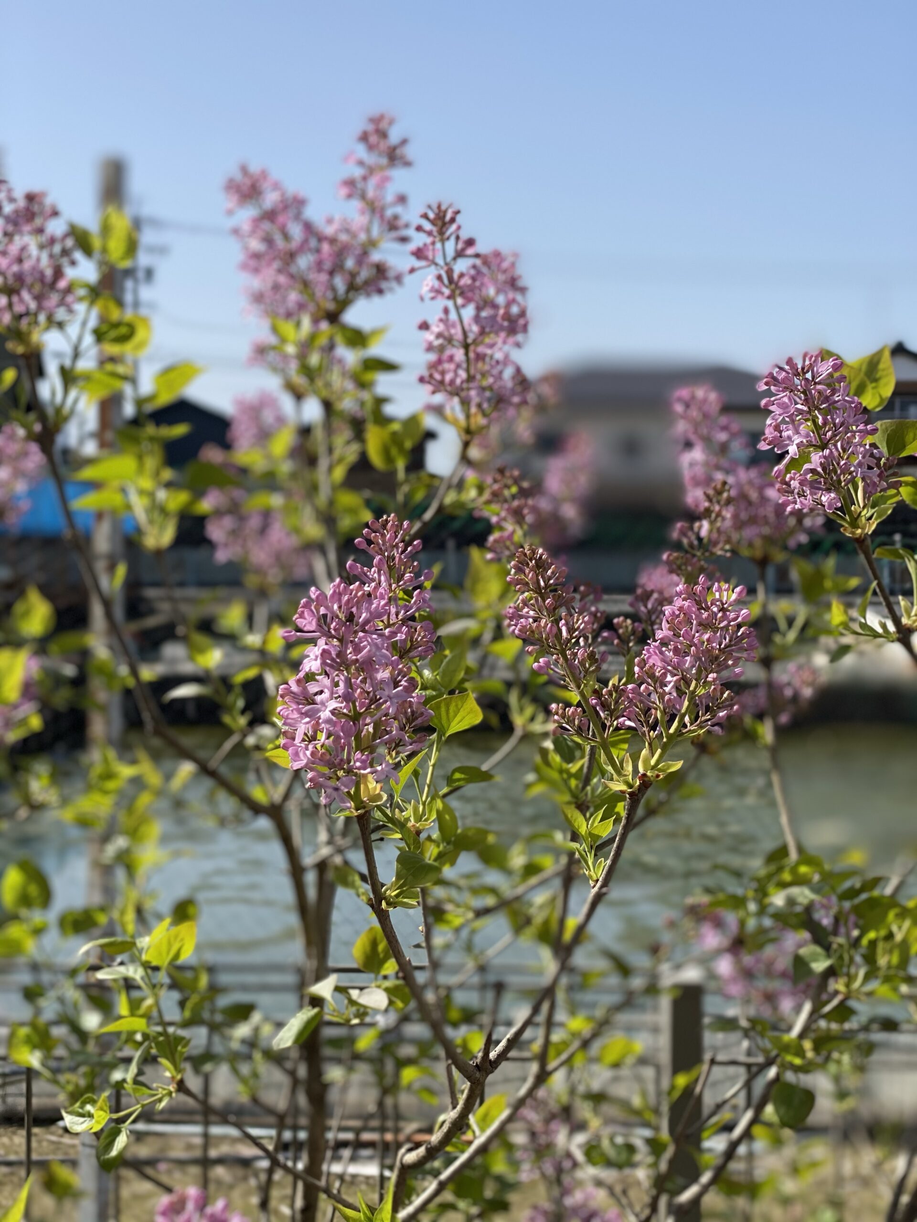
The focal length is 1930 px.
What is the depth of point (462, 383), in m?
1.084
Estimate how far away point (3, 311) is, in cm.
117.0
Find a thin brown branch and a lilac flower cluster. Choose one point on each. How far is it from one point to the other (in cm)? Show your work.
Thin brown branch: pixel (404, 961), depth ≈ 91.3 cm
Lilac flower cluster: pixel (361, 668), depth ≈ 88.4 cm
Gap across the image ≈ 14.0 cm
Depth gap = 91.3 − 88.4 = 2.9 cm
Total distance = √(gap across the image² + depth gap²) = √(14.0² + 2.9²) = 14.3 cm
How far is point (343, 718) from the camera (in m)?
0.886
